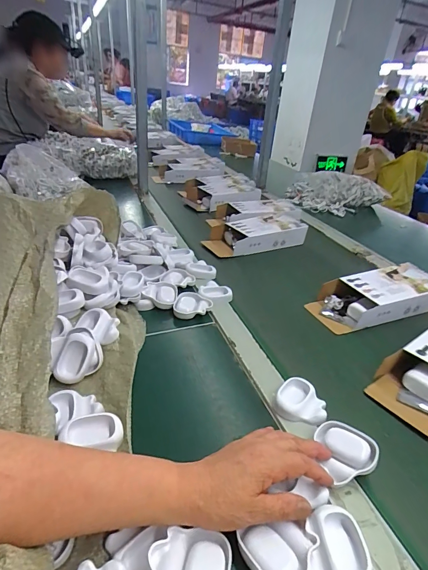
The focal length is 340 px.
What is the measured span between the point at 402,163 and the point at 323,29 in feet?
3.181

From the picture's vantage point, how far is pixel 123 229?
2.483 ft

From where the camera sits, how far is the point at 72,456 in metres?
0.281

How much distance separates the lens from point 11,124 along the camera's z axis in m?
1.410

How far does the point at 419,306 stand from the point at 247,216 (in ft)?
1.401

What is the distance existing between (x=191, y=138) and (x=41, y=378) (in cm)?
188.7

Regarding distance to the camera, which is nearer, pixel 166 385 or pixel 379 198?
pixel 166 385

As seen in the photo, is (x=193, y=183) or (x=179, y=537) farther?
(x=193, y=183)

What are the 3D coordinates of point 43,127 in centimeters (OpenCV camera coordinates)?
(-71.1, -65.8, 146.0)

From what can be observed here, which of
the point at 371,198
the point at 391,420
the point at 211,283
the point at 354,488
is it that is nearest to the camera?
the point at 354,488

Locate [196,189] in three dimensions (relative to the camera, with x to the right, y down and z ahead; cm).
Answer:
(-5.4, -29.7, 107.2)

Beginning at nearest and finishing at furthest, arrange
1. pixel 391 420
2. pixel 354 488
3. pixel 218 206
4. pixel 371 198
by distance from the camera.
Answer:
pixel 354 488 < pixel 391 420 < pixel 218 206 < pixel 371 198

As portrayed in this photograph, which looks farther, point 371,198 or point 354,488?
point 371,198

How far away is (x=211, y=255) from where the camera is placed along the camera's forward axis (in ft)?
2.466

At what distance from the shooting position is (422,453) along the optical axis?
1.226 feet

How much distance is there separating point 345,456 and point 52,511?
26.9 centimetres

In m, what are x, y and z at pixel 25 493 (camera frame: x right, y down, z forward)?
(-0.137, 0.151, 0.251)

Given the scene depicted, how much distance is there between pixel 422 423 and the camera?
406 mm

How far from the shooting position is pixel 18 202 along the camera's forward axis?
573mm

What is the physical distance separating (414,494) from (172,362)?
0.309m

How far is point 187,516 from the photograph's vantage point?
277 millimetres

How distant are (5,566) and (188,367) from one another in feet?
0.923

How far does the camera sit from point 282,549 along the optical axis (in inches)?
10.84
